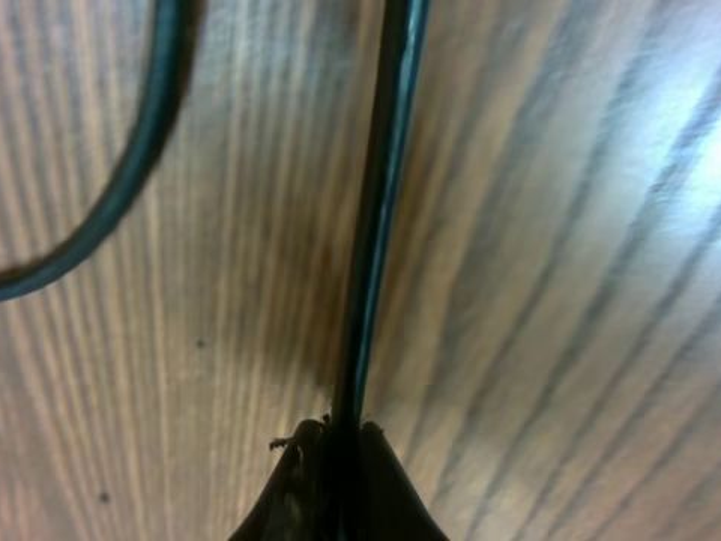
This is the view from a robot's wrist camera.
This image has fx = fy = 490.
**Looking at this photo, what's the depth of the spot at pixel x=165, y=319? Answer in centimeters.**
About 10.3 cm

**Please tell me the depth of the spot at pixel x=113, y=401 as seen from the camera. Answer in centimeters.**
About 12.1 cm

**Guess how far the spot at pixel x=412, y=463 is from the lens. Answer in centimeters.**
About 11.9 cm

